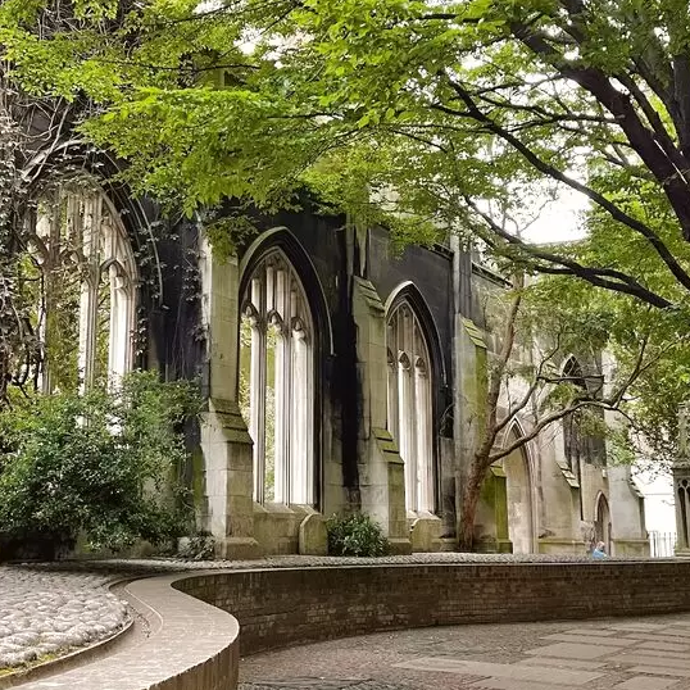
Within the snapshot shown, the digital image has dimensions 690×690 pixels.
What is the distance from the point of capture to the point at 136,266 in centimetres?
1419

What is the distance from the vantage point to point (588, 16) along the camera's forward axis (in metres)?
7.30

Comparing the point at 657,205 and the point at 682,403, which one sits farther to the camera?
the point at 682,403

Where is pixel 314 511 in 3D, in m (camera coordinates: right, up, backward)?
(-0.53, -2.88, -16.80)

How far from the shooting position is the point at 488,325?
79.1ft

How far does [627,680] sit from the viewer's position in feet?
29.1

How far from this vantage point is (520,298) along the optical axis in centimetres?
1992

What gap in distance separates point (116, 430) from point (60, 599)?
4425mm

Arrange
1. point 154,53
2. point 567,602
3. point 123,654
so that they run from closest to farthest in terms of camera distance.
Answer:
point 123,654, point 154,53, point 567,602

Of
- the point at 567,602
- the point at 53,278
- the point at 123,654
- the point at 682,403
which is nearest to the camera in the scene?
the point at 123,654

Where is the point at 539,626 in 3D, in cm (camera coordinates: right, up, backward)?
(270, -392, -1367)

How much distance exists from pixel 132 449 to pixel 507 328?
12720mm

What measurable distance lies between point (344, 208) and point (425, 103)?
5.40 meters

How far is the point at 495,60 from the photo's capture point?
1000 centimetres

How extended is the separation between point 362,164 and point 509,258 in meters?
2.44

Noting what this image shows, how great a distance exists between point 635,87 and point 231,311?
760 centimetres

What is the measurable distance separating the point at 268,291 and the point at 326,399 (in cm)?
227

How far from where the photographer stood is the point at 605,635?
41.7ft

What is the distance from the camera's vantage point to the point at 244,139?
25.0 ft

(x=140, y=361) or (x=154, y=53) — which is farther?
(x=140, y=361)

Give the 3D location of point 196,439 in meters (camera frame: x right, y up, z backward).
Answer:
(-2.10, -1.34, -13.63)

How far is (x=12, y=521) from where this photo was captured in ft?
32.1

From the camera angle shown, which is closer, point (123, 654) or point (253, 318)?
point (123, 654)
